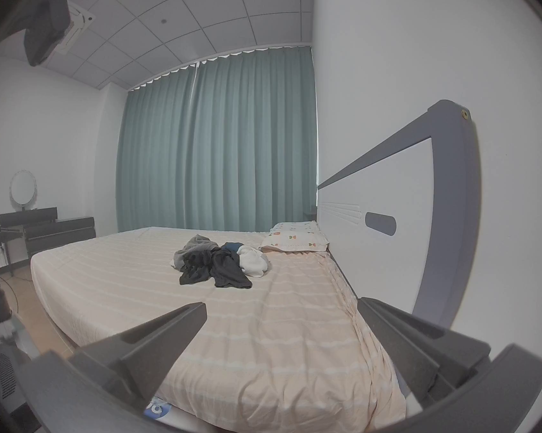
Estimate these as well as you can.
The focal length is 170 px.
Input: distance from camera to the spot at pixel (207, 186) in centimetres? Round it. Leave out the unit.
Output: 204
Input: Now find how far the spot at pixel (207, 186) is from the spot at pixel (299, 362). (Unit: centimetres) Round it. Leave out the unit.
Output: 209
Input: Say the depth of the spot at pixel (303, 220). (Unit: centimetres) Round it. Leave out the unit.
Output: 198
Input: I'd like the distance from the camera to the spot at pixel (299, 362). (Unit: centimetres) Round it. Leave out the unit.
Output: 26
